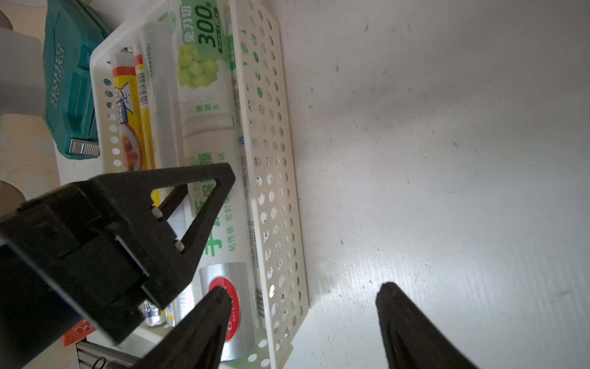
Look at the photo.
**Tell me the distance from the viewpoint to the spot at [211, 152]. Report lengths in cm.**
Close to 17.7 centimetres.

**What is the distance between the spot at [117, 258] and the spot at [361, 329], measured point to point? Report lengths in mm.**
Best guess: 217 millimetres.

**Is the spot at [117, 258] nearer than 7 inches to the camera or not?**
Yes.

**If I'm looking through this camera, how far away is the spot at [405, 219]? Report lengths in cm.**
Roughly 18.5 centimetres from the viewpoint.

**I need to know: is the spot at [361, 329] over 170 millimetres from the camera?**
Yes.

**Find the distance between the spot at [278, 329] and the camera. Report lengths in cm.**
Somewhere near 17.2 centimetres.

